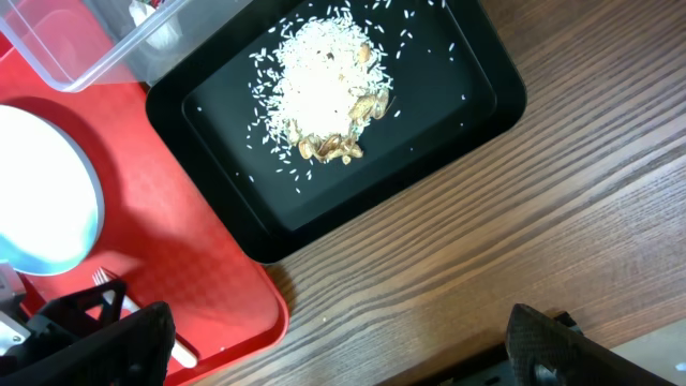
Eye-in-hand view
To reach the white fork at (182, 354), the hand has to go left.
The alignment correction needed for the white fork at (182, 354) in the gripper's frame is 19 centimetres left and 27 centimetres down.
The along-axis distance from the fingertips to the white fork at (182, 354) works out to 22 centimetres.
